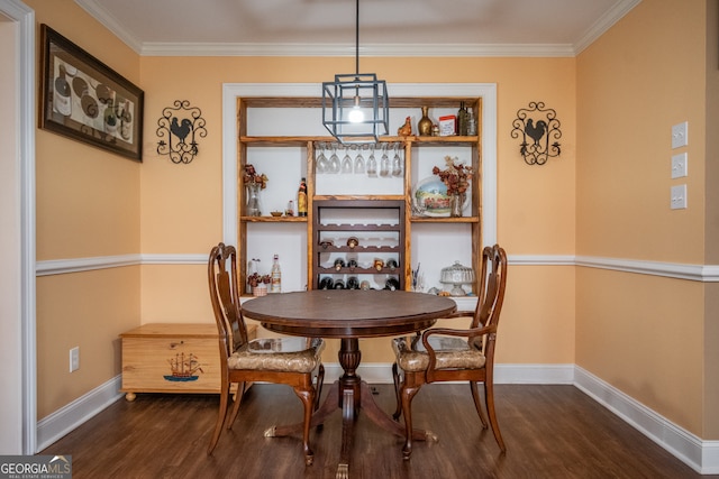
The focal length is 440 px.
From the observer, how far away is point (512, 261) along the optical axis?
130 inches

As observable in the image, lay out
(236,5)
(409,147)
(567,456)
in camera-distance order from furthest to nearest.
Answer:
(409,147)
(236,5)
(567,456)

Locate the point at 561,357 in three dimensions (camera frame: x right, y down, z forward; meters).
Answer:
(1.50, 0.88, 3.31)

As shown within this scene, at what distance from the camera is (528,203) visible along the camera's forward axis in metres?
3.29

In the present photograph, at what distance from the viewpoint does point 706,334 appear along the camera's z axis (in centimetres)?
206

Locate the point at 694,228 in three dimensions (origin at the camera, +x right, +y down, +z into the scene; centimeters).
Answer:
(159, -5, 211)

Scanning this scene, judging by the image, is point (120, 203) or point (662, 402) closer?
point (662, 402)

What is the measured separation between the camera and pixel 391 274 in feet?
10.8

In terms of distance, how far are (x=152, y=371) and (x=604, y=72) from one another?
3544 mm

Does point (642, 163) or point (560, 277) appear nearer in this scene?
point (642, 163)

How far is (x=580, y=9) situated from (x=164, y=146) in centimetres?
298

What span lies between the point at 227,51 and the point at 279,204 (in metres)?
1.20

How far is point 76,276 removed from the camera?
101 inches

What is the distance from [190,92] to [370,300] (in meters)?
2.15

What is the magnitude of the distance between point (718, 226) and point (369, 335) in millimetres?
1690

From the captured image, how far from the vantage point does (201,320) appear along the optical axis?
131 inches

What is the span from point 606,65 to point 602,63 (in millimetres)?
51

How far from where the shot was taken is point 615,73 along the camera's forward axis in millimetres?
2779

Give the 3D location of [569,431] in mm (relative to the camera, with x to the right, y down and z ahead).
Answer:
(1167, 1070, 2471)

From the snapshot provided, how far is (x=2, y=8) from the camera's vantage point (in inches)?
78.8

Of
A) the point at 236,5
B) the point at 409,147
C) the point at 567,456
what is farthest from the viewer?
the point at 409,147

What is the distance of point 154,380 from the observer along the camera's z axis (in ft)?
9.49

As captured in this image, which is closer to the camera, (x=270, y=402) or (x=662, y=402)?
(x=662, y=402)
